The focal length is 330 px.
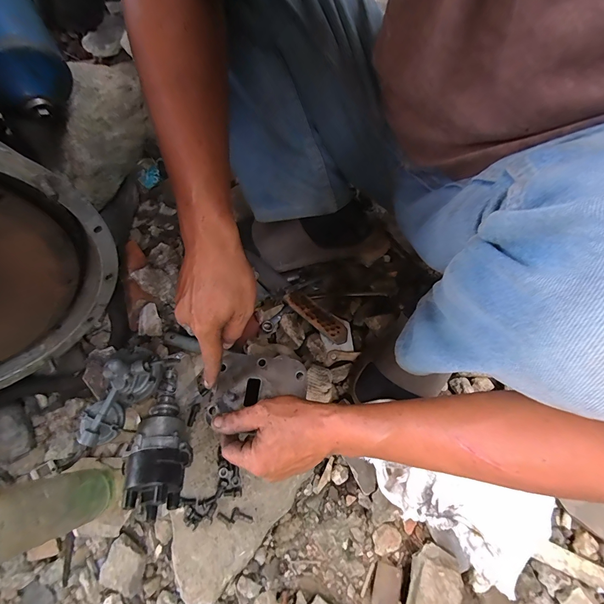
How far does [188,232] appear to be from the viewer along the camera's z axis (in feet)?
1.012

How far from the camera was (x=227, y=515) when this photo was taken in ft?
1.480

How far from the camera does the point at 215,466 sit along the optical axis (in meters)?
0.470

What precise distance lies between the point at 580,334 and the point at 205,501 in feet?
1.573

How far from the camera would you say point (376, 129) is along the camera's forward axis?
1.295 ft

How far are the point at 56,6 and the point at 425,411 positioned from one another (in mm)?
924

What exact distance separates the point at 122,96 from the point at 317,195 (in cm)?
31.5

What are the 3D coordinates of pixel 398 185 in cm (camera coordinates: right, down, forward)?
(12.0, -14.6, 41.5)

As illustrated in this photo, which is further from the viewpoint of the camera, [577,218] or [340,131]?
[340,131]

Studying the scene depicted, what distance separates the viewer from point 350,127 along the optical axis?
1.341 feet

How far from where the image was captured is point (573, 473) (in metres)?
0.214

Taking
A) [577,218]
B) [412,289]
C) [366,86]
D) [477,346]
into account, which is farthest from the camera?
[412,289]

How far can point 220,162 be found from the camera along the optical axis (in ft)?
0.989

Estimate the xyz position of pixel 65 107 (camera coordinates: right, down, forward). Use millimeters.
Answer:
(-331, -273, 451)

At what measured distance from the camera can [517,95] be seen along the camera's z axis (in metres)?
0.190

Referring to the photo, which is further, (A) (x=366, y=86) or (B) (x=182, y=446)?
(B) (x=182, y=446)

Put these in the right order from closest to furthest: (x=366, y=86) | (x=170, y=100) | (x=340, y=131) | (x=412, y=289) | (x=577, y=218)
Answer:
(x=577, y=218) < (x=170, y=100) < (x=366, y=86) < (x=340, y=131) < (x=412, y=289)

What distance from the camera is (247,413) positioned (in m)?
0.346

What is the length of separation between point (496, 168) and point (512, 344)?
0.142 meters

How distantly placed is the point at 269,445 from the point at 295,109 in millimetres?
387

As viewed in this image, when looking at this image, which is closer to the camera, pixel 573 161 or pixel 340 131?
pixel 573 161

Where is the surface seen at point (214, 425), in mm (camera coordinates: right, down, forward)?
(-96, 136, 362)

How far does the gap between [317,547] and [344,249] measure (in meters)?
0.447
